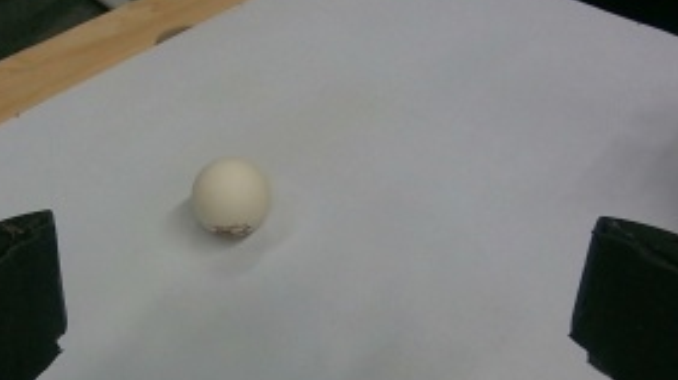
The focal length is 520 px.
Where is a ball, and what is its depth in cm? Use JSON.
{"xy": [234, 196], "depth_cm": 25.1}
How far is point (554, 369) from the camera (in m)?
0.231
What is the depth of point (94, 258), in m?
0.266
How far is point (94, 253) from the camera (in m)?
0.267
